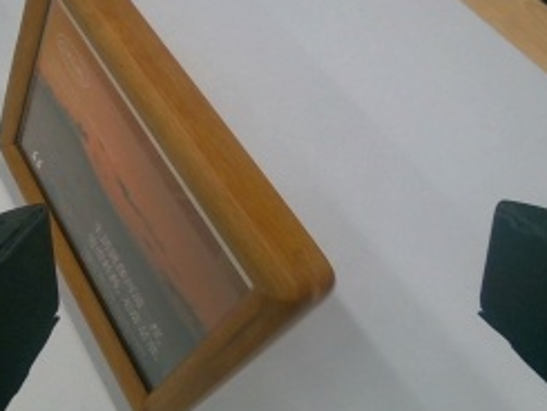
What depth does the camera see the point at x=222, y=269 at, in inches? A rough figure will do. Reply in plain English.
Along the camera's viewing axis, the point at x=222, y=269 is 6 in out.
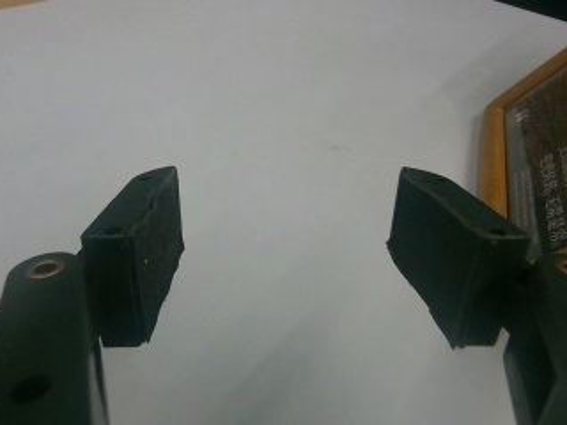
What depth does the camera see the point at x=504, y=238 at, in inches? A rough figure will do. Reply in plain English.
Along the camera's viewing axis, the point at x=504, y=238 is 3 in out.
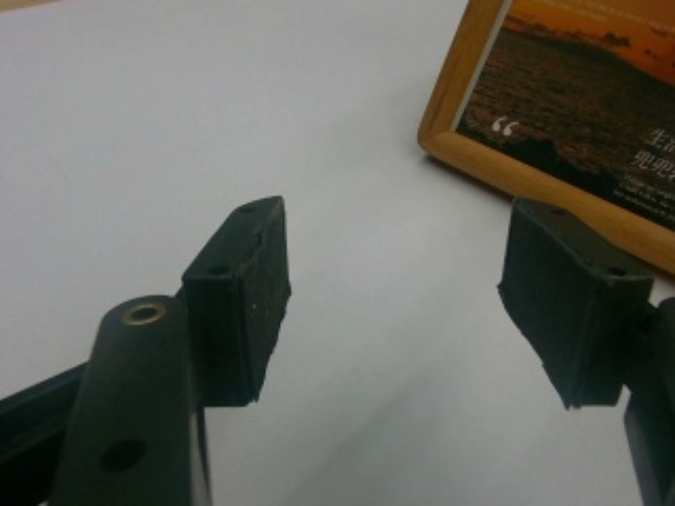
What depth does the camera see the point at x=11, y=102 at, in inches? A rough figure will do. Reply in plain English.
Along the camera's viewing axis, the point at x=11, y=102 is 10 in out.
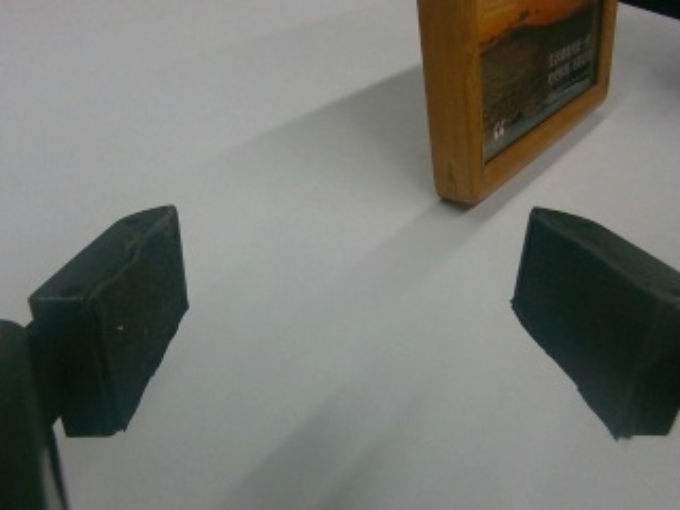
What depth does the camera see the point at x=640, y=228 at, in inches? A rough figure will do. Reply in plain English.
Along the camera's viewing axis, the point at x=640, y=228 is 9 in out.
